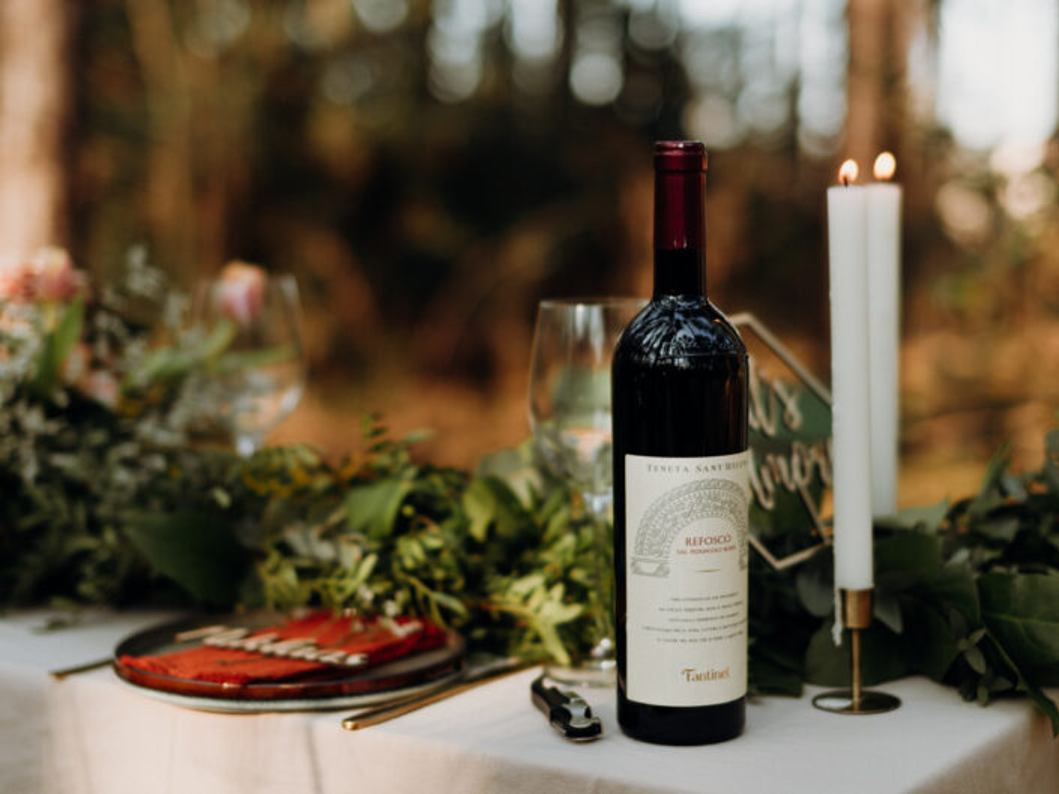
Operator: Tell me the distance from the viewpoint to the spot at column 251, row 335. Use millimetres. Return JSON.
Robot: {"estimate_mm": 1297}
Operator: what is distance of the white taper candle @ column 849, row 383 to the camera
Use millimetres. Return JSON.
Robot: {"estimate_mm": 900}
Operator: Depth to the brass candle holder, please. Use millimetres. Return JSON.
Robot: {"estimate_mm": 927}
Operator: Please report the distance between the lens and the wine bottle. Use millimetres. Return JSON.
Robot: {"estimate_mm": 846}
Operator: I'd like to know which is nearer the camera: the red napkin or the spot at column 197, row 383. Return JSON.
Robot: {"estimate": "red napkin"}
Operator: Under 700mm from the camera, the wine glass @ column 580, row 442? Return JSON.
Robot: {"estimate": false}
Operator: What's the spatial distance between the brass candle holder @ column 856, row 689 and the wine bottle @ column 679, row 488, in millimetres? Return JSON.
Robot: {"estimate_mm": 175}
